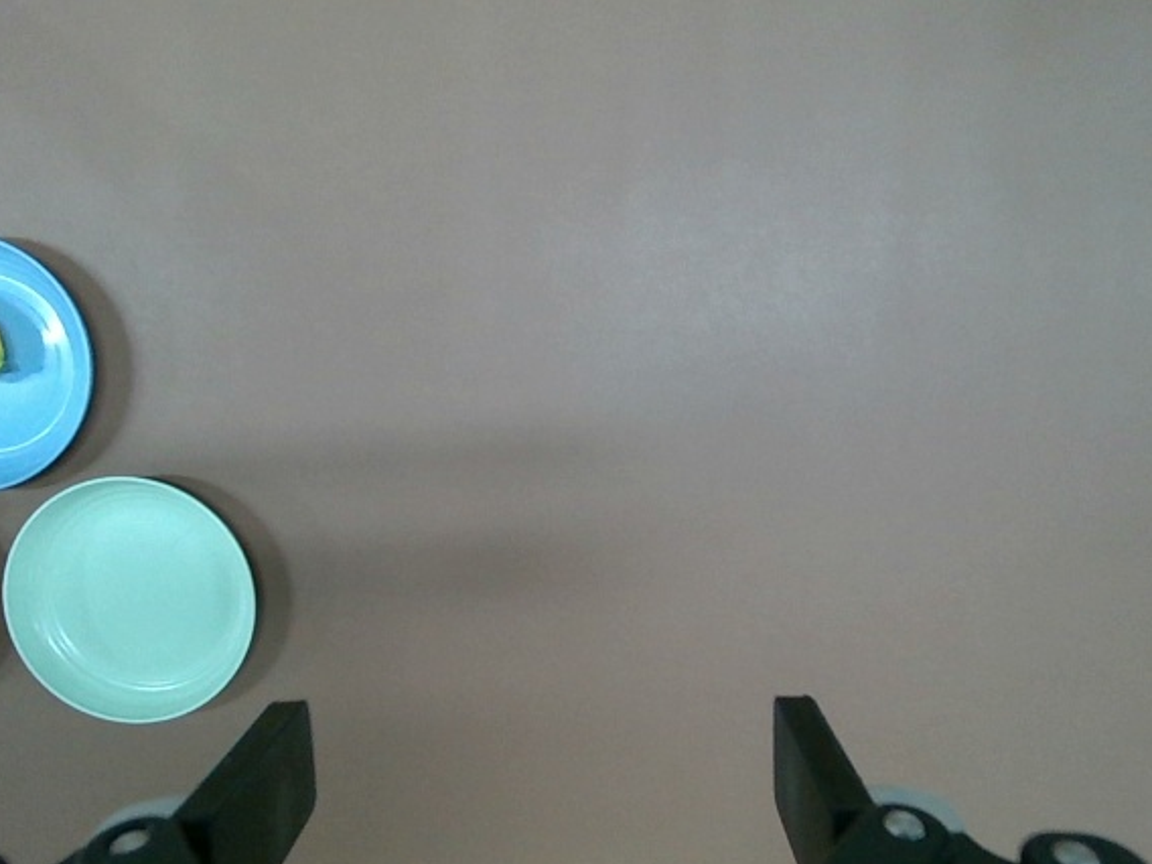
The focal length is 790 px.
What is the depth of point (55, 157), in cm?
59.7
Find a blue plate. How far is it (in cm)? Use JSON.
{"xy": [13, 420], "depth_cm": 61.0}
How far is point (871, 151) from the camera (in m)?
0.584
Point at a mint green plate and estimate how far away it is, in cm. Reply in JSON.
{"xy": [130, 583], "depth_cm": 62.3}
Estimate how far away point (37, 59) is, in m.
0.589
